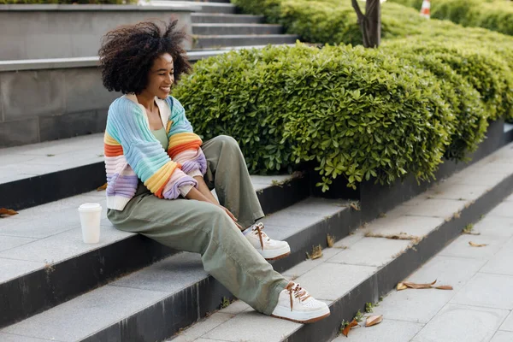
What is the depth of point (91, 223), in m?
3.787
